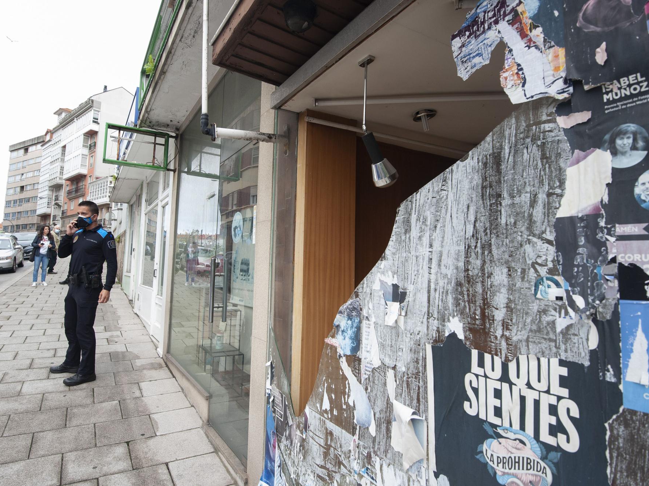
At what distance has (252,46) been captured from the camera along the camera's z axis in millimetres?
2292

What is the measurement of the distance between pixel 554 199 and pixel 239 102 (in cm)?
341

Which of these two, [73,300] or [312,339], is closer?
[312,339]

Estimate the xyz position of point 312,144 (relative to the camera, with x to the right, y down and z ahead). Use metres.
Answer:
(-0.09, -0.70, 2.72)

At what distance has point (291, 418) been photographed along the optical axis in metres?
2.34

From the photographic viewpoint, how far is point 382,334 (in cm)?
171

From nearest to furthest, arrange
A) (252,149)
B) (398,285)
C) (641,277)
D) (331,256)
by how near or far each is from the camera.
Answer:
(641,277) < (398,285) < (331,256) < (252,149)

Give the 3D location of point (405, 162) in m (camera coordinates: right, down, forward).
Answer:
(0.79, -0.79, 3.73)

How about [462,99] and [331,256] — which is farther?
[331,256]

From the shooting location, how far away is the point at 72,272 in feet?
15.6

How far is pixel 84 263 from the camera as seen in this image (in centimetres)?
473

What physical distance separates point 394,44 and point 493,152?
908 mm

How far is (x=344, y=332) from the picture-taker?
192 cm

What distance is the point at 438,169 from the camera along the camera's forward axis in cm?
396

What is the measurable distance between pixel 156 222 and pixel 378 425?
23.9 ft

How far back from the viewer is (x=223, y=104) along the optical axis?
14.1 feet

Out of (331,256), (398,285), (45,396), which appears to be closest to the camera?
(398,285)

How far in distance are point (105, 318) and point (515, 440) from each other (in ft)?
32.2

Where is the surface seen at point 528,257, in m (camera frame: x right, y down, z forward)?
(0.63, 0.05, 1.16)

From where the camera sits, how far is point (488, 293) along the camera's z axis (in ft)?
4.19

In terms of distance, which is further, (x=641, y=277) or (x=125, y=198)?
(x=125, y=198)

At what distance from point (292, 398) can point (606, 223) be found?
2.17 m

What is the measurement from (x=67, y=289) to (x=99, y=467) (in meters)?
12.4
